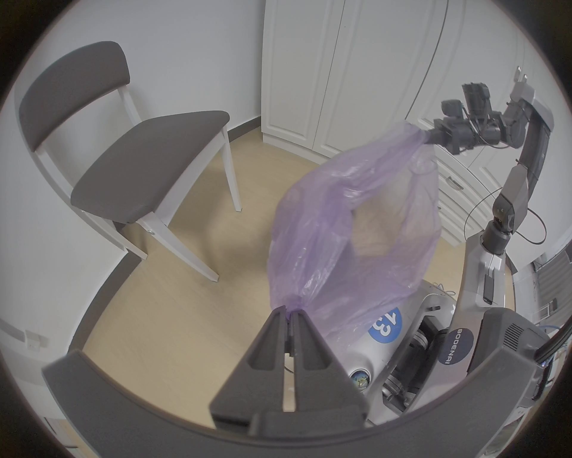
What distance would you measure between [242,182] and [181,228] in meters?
0.40

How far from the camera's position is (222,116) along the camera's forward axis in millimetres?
333

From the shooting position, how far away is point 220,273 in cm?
55.1

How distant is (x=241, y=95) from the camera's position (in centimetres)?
84.2

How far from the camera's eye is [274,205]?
0.75 meters

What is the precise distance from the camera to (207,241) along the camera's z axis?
2.009ft

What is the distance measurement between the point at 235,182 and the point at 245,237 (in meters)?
0.23

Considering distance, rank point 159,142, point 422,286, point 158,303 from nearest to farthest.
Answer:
1. point 159,142
2. point 422,286
3. point 158,303

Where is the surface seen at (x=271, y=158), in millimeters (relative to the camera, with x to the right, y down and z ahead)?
(-87, -468, 954)

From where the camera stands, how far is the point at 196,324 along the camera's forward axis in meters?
0.44

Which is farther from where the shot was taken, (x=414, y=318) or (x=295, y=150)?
(x=295, y=150)

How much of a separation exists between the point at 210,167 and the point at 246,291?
0.77 metres

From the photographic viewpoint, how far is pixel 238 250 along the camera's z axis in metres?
0.61

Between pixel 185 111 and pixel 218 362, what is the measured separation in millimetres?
1145

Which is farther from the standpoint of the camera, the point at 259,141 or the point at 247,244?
the point at 259,141

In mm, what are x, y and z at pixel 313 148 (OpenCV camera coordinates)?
(179, -503, 883)

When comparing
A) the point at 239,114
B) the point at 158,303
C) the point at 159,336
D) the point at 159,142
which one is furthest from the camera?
the point at 239,114

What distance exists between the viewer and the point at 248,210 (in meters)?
0.72

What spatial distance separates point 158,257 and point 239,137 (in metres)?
1.03

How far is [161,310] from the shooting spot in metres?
0.44

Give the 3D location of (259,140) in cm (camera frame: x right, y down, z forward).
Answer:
(-20.0, -68.8, 107.4)

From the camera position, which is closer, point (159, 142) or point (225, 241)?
point (159, 142)

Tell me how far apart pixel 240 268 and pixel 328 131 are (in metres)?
0.83
